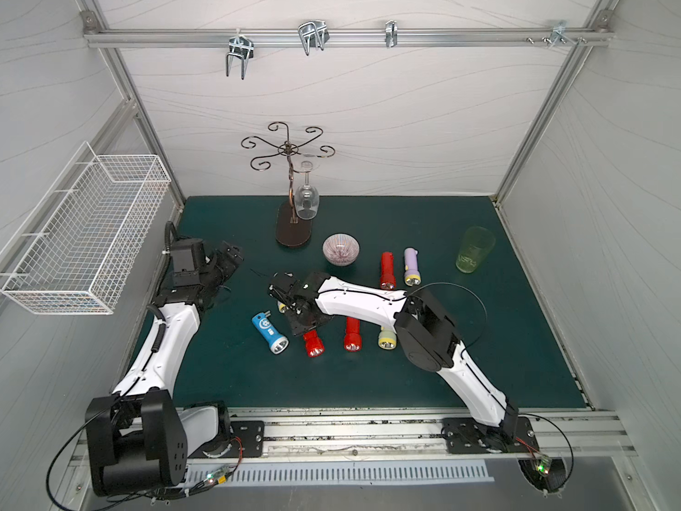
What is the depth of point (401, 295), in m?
0.59
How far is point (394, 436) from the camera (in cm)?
76.6
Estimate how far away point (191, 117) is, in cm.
100.7
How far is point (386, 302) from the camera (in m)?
0.59
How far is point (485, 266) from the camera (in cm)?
104.6
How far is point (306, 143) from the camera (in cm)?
94.0
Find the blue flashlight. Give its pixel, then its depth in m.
(277, 343), 0.854 m
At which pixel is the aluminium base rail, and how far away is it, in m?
(565, 438), 0.681 m
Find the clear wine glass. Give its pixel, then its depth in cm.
(306, 196), 90.8 cm
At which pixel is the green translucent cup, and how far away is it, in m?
(478, 239), 0.984 m
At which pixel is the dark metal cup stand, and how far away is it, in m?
(291, 151), 0.921 m
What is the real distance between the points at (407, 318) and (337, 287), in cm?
16.1
